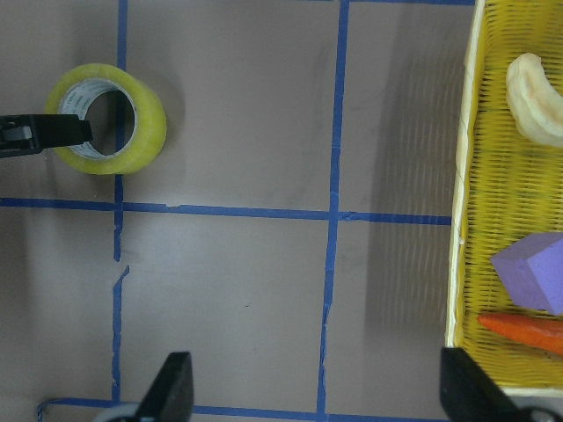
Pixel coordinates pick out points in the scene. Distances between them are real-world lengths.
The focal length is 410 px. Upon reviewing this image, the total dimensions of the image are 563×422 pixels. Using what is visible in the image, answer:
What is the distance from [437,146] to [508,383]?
0.811ft

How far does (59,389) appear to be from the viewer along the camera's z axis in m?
0.48

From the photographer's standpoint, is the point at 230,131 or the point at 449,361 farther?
the point at 230,131

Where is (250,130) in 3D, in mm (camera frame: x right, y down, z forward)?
(-36, -90, 449)

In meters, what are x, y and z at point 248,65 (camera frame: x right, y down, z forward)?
(-0.037, -0.160, 0.443)

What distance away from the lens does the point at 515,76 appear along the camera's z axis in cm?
40.1

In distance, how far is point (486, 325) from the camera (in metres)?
0.43

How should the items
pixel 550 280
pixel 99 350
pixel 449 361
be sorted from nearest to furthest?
pixel 449 361, pixel 550 280, pixel 99 350

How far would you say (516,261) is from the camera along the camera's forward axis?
39.4 centimetres

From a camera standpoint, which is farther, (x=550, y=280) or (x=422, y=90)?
(x=422, y=90)

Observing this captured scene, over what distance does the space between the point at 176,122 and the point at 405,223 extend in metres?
0.28

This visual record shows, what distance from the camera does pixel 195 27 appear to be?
44.2 centimetres

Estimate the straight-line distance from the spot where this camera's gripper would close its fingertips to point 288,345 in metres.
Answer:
0.32

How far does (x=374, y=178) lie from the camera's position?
0.45 m

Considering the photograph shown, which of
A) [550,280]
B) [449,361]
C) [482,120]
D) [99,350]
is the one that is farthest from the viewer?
[99,350]

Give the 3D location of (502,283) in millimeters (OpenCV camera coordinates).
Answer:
(238, 77, 441)

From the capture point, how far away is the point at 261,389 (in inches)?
18.61

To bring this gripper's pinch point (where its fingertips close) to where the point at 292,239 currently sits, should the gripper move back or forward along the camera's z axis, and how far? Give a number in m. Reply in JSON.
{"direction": "forward", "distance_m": 0.297}

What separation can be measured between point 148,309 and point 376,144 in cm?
31.9

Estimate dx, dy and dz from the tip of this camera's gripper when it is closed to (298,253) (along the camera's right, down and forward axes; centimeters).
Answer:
(0.6, -1.2, 29.8)

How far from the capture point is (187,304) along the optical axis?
1.535 ft

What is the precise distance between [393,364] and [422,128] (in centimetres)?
26.6

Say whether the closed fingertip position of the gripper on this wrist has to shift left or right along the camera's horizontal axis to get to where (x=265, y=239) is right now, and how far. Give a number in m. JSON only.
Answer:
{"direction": "left", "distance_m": 0.032}

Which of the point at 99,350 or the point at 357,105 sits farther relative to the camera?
the point at 99,350

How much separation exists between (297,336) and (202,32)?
35.3 cm

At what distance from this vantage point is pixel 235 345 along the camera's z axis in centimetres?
47.0

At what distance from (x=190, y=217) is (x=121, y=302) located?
129 millimetres
